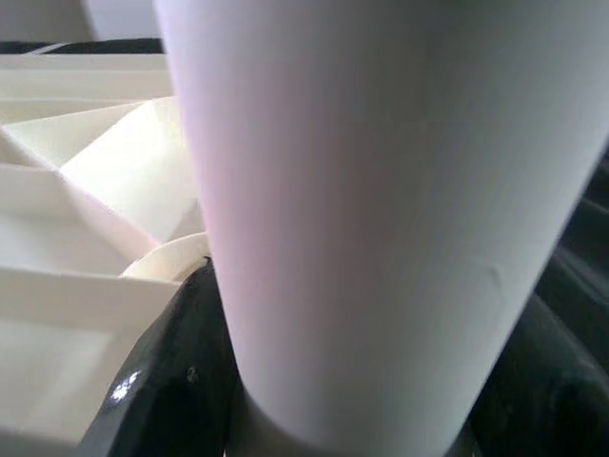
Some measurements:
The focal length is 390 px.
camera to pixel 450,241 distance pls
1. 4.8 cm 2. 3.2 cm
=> 1
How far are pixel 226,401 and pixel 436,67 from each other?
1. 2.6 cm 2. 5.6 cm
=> 2
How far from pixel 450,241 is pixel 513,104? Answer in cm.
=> 1.7 cm
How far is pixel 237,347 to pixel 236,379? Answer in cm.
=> 0.7 cm
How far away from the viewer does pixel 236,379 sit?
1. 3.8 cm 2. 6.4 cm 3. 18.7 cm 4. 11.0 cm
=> 2
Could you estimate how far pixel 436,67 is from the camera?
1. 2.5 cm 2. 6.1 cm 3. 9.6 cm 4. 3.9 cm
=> 4
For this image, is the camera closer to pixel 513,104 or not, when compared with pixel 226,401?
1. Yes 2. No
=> 1
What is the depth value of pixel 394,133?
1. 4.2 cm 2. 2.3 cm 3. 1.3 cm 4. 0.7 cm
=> 1
